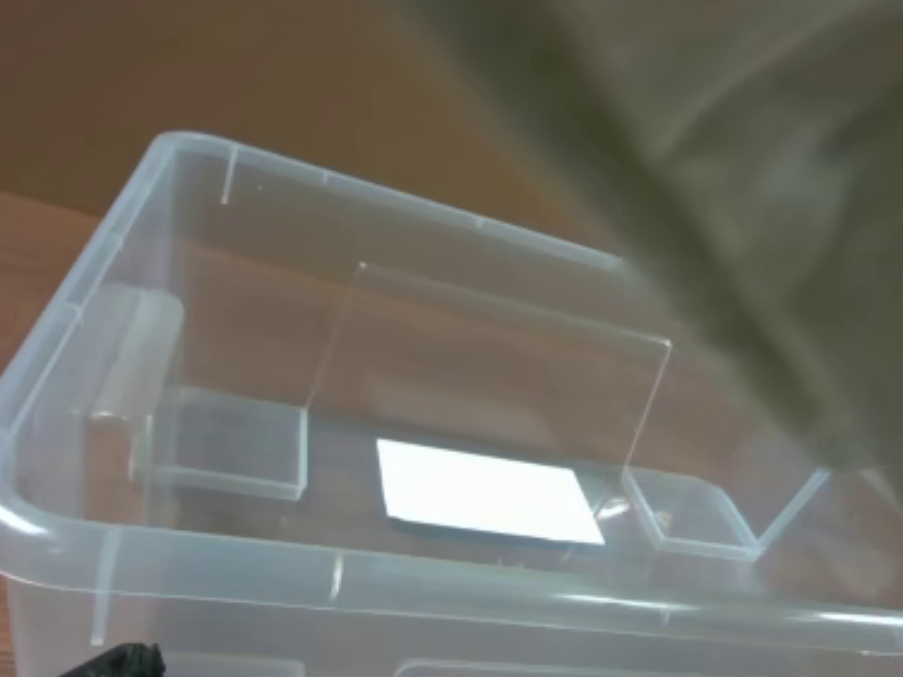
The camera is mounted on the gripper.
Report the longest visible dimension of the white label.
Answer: About 12 centimetres.
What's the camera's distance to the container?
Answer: About 14 centimetres.
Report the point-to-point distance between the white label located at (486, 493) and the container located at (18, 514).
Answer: About 29 centimetres.
